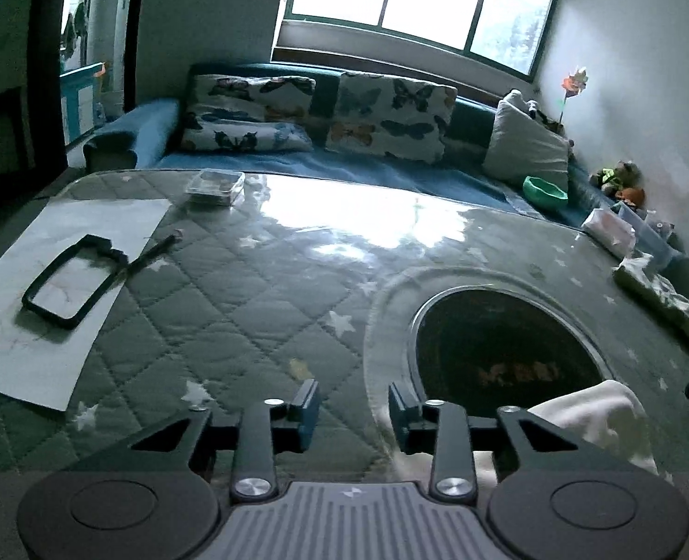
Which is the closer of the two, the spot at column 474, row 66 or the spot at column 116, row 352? the spot at column 116, row 352
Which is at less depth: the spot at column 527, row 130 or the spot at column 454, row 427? the spot at column 454, row 427
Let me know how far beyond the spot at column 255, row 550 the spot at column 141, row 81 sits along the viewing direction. 4.6 ft
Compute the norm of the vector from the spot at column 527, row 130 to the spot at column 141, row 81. 7.3 ft
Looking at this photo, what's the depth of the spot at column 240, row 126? 4.6 ft
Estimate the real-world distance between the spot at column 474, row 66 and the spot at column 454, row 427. 9.4 ft
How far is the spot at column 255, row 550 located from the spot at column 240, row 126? 5.3 ft
